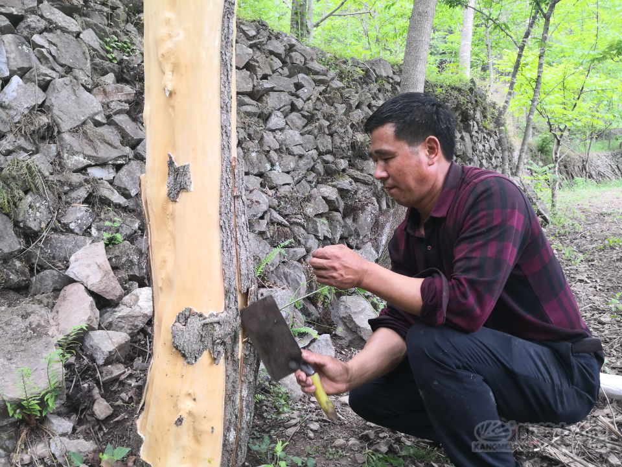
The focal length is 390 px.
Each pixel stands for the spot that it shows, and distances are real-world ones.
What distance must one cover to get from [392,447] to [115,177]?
289cm

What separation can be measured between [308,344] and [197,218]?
1729 millimetres

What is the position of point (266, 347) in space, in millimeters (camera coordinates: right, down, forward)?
(-200, 515, 1766)

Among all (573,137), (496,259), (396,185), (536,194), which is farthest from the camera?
(573,137)

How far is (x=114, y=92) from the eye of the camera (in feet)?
11.7

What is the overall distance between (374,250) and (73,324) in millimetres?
3246

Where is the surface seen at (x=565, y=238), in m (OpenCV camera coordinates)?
(4.12, 0.08, 6.34)

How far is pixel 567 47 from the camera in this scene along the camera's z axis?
351 inches

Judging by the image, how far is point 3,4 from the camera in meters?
3.12

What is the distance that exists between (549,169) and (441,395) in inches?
365

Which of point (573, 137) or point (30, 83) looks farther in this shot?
point (573, 137)

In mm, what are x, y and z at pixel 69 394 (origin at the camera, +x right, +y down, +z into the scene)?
(-1294, 861, 2096)

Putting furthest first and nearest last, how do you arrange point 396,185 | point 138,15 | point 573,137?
1. point 573,137
2. point 138,15
3. point 396,185

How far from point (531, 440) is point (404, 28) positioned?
8656 mm

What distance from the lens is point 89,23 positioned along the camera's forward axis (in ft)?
11.7

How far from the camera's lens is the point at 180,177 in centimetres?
166

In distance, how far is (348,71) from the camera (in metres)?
5.75

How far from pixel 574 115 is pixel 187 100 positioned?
9.14 metres

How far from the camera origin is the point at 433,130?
188cm

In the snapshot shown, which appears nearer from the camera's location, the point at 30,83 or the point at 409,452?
the point at 409,452

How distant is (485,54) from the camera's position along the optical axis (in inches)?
554

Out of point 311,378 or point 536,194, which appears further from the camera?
point 536,194

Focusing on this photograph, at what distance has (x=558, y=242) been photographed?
20.1 feet
